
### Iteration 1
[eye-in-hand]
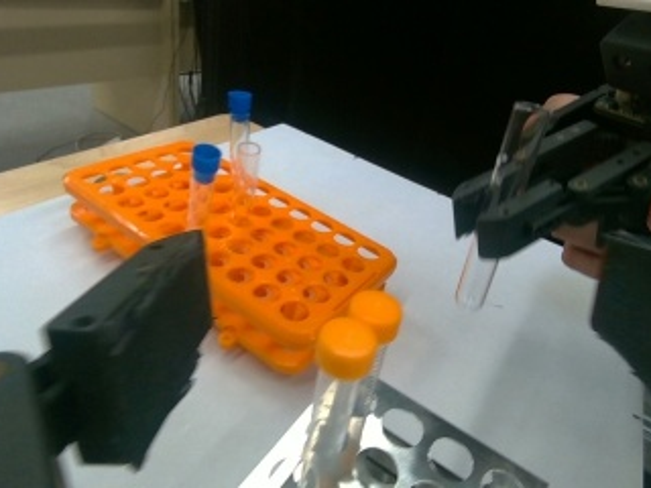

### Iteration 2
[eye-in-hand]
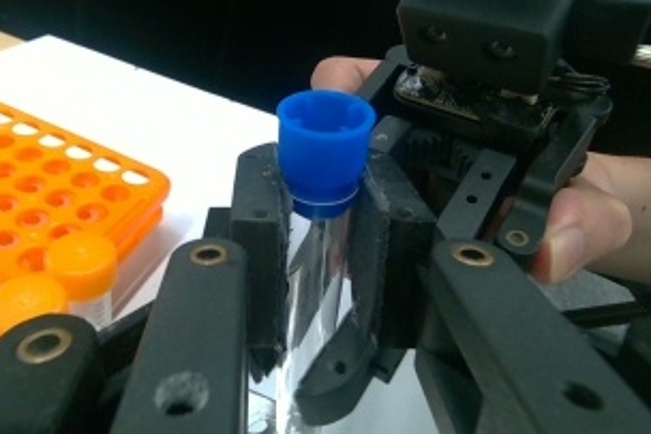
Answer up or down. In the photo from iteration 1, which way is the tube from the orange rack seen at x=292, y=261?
Up.
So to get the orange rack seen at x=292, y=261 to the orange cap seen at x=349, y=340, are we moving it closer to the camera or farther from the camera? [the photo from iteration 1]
Closer.
